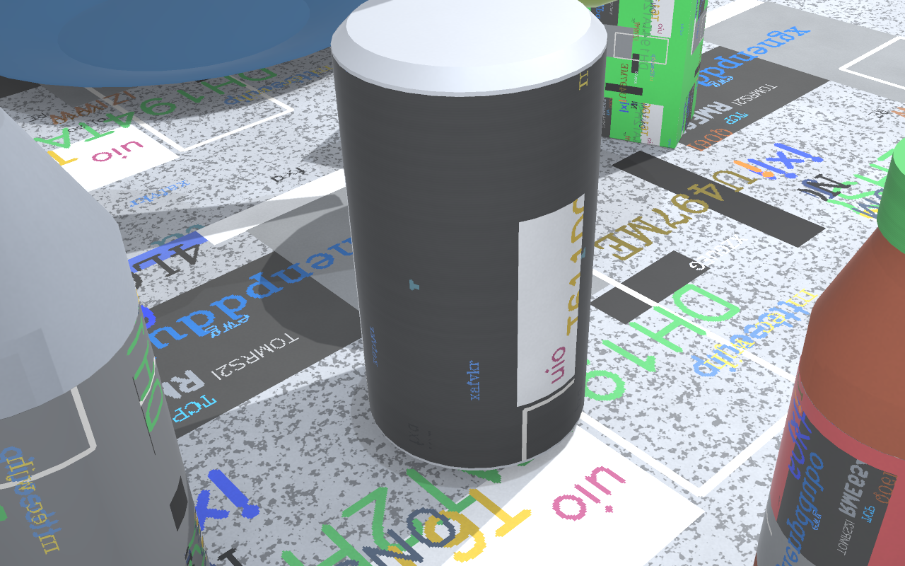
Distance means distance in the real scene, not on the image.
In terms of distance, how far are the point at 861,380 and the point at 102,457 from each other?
14.2cm

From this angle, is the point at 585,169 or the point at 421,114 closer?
the point at 421,114

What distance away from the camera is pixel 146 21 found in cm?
57.4

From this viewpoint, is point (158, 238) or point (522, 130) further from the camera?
point (158, 238)

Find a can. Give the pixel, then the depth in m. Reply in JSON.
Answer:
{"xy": [472, 218], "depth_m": 0.224}

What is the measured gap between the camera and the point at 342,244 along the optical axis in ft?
1.236

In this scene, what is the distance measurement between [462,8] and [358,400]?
12.7 centimetres

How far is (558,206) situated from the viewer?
23.1 cm

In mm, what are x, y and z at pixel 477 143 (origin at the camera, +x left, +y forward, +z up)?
(-6, 213, 31)

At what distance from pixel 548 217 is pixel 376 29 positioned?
60mm

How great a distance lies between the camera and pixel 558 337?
25.5 cm

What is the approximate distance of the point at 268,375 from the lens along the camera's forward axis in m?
0.314

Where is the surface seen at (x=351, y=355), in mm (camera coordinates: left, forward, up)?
(33, 321, -24)

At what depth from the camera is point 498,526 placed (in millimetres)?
261

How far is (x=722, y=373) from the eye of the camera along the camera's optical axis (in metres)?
0.309

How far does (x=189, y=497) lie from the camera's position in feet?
0.731

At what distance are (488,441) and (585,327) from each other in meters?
0.041

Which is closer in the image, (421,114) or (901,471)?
(901,471)
